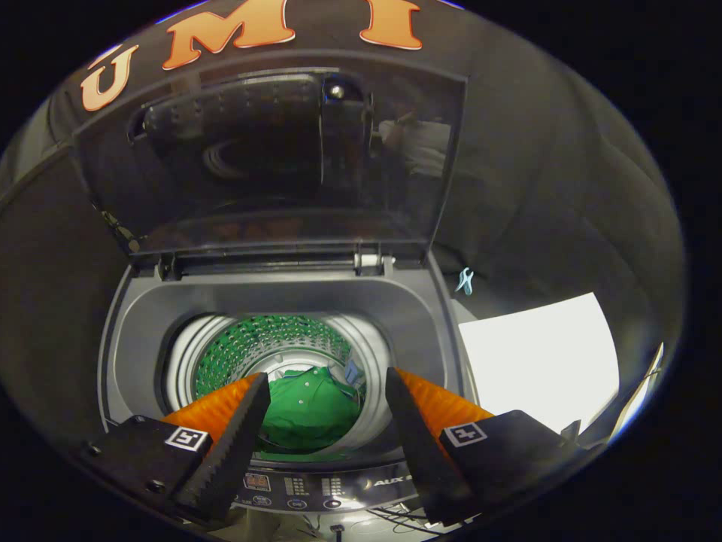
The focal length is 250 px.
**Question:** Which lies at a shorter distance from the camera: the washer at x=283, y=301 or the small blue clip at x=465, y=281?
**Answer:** the washer

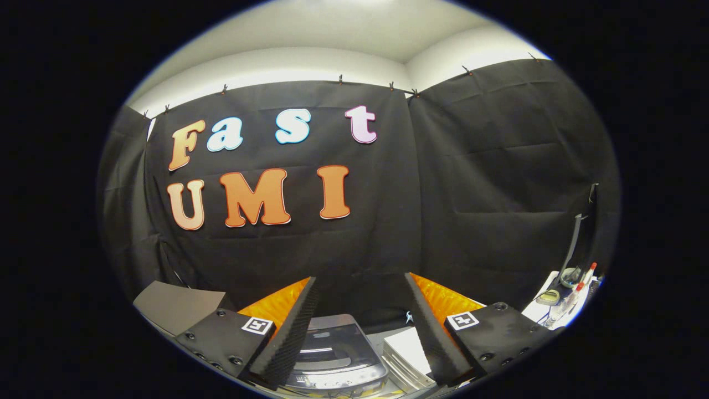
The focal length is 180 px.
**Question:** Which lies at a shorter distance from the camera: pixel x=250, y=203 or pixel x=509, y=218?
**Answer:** pixel x=509, y=218

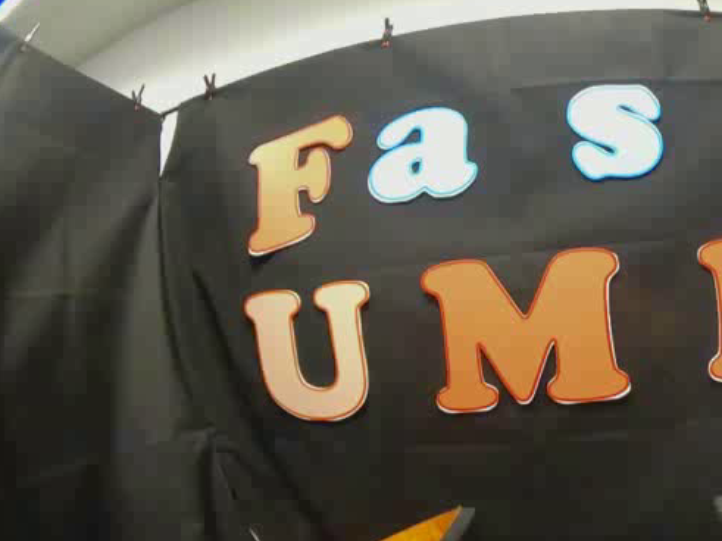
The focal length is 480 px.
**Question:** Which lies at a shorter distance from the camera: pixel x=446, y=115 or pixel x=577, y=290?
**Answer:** pixel x=577, y=290

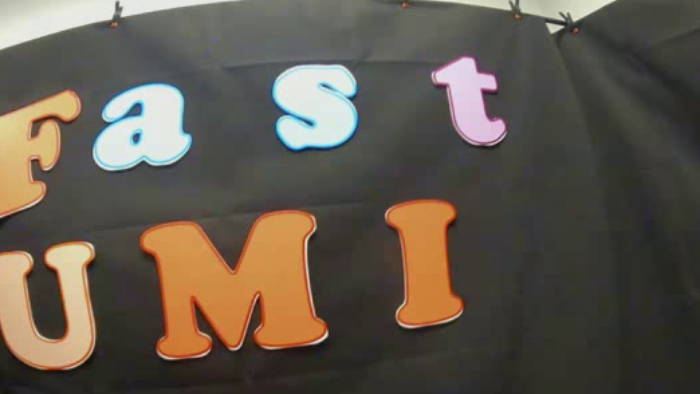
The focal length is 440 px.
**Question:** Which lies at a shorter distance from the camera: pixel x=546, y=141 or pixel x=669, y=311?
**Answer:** pixel x=669, y=311

